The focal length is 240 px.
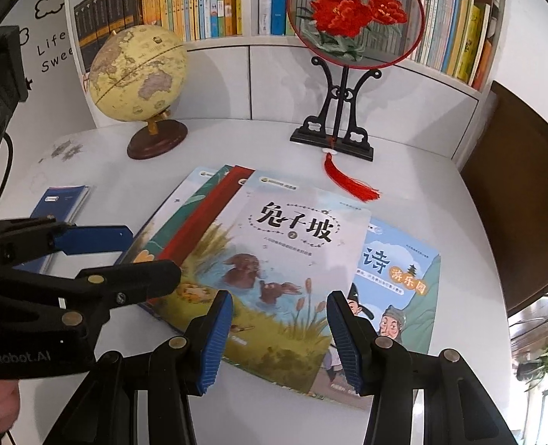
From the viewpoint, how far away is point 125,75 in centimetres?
25.0

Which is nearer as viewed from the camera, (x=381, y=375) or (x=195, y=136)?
(x=381, y=375)

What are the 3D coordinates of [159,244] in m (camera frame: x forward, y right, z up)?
(0.265, -0.140, -0.026)

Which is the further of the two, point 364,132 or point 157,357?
point 364,132

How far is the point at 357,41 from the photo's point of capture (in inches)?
10.30

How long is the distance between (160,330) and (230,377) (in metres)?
0.089

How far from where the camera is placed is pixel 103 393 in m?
0.044

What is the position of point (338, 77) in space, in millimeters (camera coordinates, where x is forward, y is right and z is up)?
(381, 121, 280)

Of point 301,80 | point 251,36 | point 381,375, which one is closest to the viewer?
point 381,375

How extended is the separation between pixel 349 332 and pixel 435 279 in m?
0.235

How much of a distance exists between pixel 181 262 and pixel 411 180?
0.388 m

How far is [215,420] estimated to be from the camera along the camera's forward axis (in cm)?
15.5

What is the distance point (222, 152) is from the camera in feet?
1.327

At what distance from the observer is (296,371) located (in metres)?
0.164

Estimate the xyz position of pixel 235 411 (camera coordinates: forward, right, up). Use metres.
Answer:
(0.163, -0.036, -0.171)

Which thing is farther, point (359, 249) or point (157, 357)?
point (359, 249)

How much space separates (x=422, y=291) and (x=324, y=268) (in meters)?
0.126

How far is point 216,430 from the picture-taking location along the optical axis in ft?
0.489

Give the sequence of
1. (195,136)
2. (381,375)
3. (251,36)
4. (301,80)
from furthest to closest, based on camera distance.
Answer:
(195,136) > (301,80) > (251,36) > (381,375)

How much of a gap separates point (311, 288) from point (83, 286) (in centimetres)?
18.8

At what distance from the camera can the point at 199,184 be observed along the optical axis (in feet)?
1.109

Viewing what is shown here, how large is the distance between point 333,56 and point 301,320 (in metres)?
0.369

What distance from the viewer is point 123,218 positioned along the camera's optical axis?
1.016 feet
